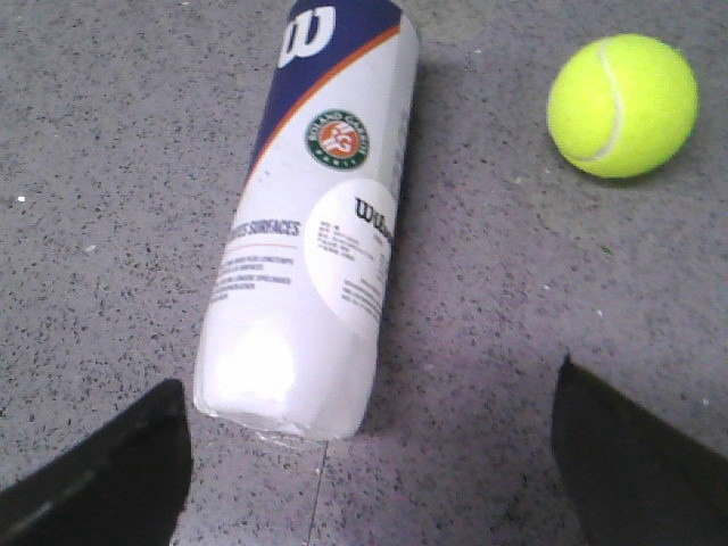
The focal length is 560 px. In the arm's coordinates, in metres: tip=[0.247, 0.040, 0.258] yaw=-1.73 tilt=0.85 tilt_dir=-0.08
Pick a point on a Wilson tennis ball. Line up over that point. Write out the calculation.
Wilson tennis ball: at (622, 99)
Going straight down, the gripper lands at: (404, 490)
Offset right in the picture: about 0.108 m
Offset up in the picture: about 0.155 m
Picture right, in the arm's axes = (cos(yaw), sin(yaw)) = (cos(-1.73), sin(-1.73)) = (-0.159, -0.987)
Picture up, in the arm's axes = (-sin(yaw), cos(yaw)) = (0.987, -0.159)
Move = offset right * picture right + offset up * picture up = 0.108 * (-0.159, -0.987) + 0.155 * (0.987, -0.159) = (0.136, -0.131) m
Goal = tip + move = (0.247, 0.040) + (0.136, -0.131) = (0.383, -0.091) m
Distance to move = sqrt(0.136^2 + (-0.131)^2) = 0.189 m
Already lined up (within 0.02 m)? 0.189 >= 0.02, so no
